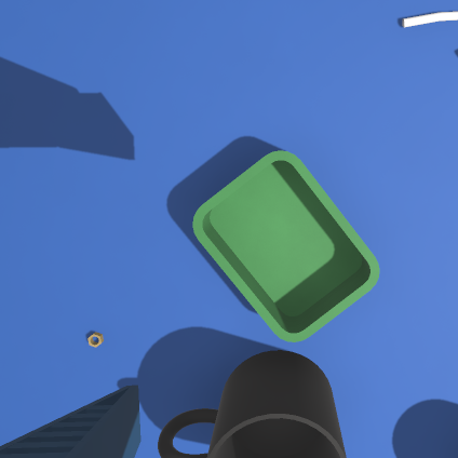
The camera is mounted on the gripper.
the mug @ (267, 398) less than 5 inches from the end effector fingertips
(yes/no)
no
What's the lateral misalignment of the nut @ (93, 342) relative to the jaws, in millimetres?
162 left
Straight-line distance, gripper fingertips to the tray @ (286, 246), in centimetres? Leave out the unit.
25.0
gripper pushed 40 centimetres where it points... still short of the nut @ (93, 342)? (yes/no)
no
